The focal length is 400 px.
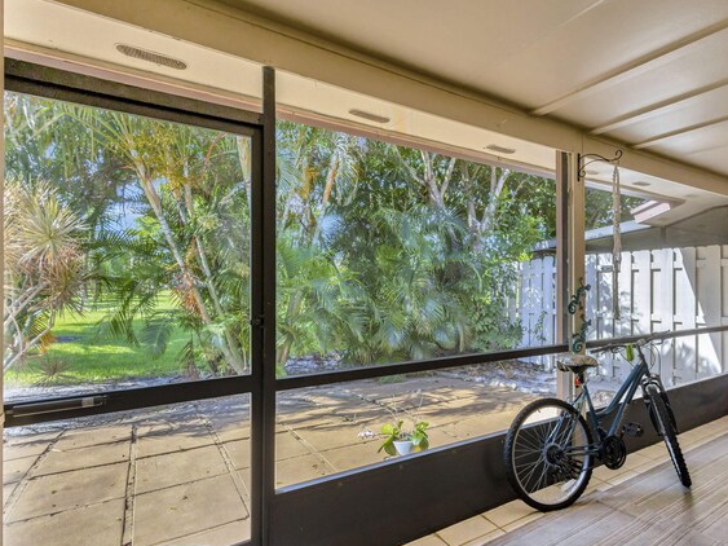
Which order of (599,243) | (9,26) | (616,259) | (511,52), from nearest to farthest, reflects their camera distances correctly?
(9,26) < (511,52) < (616,259) < (599,243)

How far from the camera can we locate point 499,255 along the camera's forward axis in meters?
3.43

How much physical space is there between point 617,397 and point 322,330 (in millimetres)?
2141

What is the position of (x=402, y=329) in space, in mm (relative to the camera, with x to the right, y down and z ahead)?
(263, 375, 2690)

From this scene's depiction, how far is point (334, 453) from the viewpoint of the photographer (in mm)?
2567

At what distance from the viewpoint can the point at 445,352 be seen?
2.68 m

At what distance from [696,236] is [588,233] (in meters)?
2.00

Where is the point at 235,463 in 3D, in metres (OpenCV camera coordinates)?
(-0.57, 0.86, 1.85)

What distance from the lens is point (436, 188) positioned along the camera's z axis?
3100 millimetres

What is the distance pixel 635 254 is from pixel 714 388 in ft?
5.37

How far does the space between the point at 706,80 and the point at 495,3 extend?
1.44 m

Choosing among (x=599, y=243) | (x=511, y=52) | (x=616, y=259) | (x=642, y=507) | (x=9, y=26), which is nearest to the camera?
(x=9, y=26)

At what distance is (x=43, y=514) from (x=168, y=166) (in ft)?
4.70

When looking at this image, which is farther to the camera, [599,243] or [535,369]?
[599,243]

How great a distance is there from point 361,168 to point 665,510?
276 centimetres

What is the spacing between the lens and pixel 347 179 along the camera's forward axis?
265cm

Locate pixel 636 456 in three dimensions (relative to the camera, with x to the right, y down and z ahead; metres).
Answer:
(2.12, 1.42, 3.05)

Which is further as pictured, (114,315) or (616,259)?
(616,259)

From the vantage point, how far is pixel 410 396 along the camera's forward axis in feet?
9.59

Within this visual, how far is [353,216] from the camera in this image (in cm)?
265

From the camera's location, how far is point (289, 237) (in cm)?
223

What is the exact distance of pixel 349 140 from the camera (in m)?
2.62

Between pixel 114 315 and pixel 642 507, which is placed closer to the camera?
pixel 114 315
